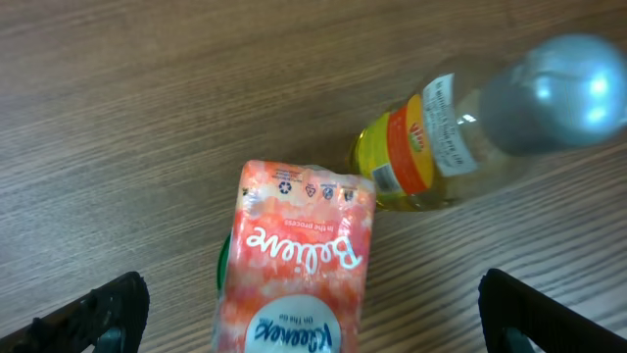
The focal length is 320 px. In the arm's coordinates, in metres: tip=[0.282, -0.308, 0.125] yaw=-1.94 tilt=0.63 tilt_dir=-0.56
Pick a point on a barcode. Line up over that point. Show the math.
Barcode: pixel (384, 176)
Going straight down, the gripper lands at: (302, 276)
Offset right in the image ≈ 0.048 m
Offset up in the image ≈ 0.046 m
Image right, in the arm's axes = (cos(yaw), sin(yaw)) = (cos(-1.94), sin(-1.94)) = (-0.361, -0.933)
Image up, in the arm's axes = (-sin(yaw), cos(yaw)) = (0.933, -0.361)
Move = offset right × image right + offset up × image up = 0.048 × (-0.361, -0.933) + 0.046 × (0.933, -0.361) = (0.026, -0.061) m
Target = tip + move = (0.282, -0.308) + (0.026, -0.061) = (0.308, -0.369) m
Length of the move = √(0.026² + (-0.061)²) = 0.066 m
Lined up to begin with (within 0.02 m)? 0.066 ≥ 0.02, so no
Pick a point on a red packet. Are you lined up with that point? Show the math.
Red packet: pixel (292, 292)
Going straight down, the gripper lands at: (302, 276)
Offset right in the image ≈ -0.003 m
Offset up in the image ≈ -0.006 m
Image right, in the arm's axes = (cos(yaw), sin(yaw)) = (cos(-1.94), sin(-1.94)) = (-0.361, -0.933)
Image up, in the arm's axes = (-sin(yaw), cos(yaw)) = (0.933, -0.361)
Move = offset right × image right + offset up × image up = -0.003 × (-0.361, -0.933) + (-0.006) × (0.933, -0.361) = (-0.005, 0.005) m
Target = tip + move = (0.282, -0.308) + (-0.005, 0.005) = (0.277, -0.303) m
Length of the move = √((-0.005)² + 0.005²) = 0.007 m
Lined up (within 0.02 m)? 0.007 < 0.02, so yes
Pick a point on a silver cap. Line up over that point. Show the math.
Silver cap: pixel (554, 101)
Going straight down, the gripper lands at: (302, 276)
Offset right in the image ≈ 0.058 m
Offset up in the image ≈ 0.052 m
Image right, in the arm's axes = (cos(yaw), sin(yaw)) = (cos(-1.94), sin(-1.94)) = (-0.361, -0.933)
Image up, in the arm's axes = (-sin(yaw), cos(yaw)) = (0.933, -0.361)
Move = offset right × image right + offset up × image up = 0.058 × (-0.361, -0.933) + 0.052 × (0.933, -0.361) = (0.028, -0.073) m
Target = tip + move = (0.282, -0.308) + (0.028, -0.073) = (0.310, -0.381) m
Length of the move = √(0.028² + (-0.073)²) = 0.078 m
Lined up to begin with (within 0.02 m)? 0.078 ≥ 0.02, so no
